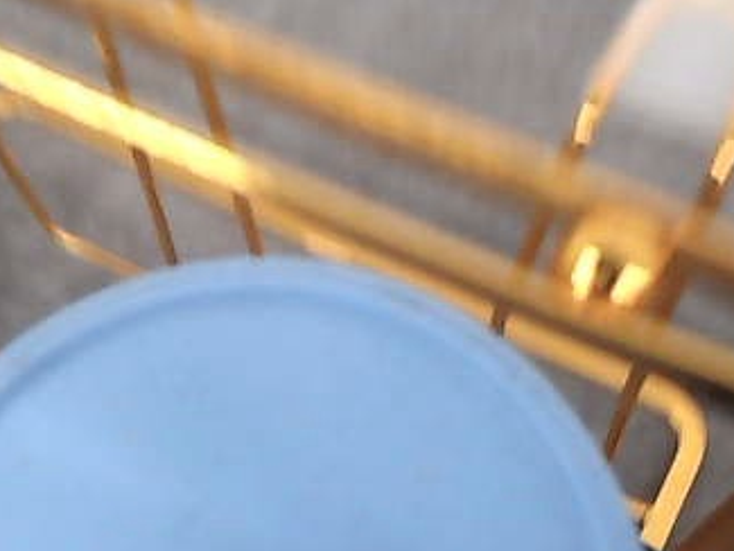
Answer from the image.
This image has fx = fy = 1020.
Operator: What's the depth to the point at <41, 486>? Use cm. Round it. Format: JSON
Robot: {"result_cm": 8}
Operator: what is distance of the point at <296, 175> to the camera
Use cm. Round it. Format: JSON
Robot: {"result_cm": 30}
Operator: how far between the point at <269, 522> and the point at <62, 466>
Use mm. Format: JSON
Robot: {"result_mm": 17}
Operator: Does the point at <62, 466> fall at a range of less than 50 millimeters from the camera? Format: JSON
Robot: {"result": false}
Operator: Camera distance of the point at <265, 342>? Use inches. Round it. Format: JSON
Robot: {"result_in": 3}
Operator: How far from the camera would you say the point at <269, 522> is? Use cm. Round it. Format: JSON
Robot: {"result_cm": 8}
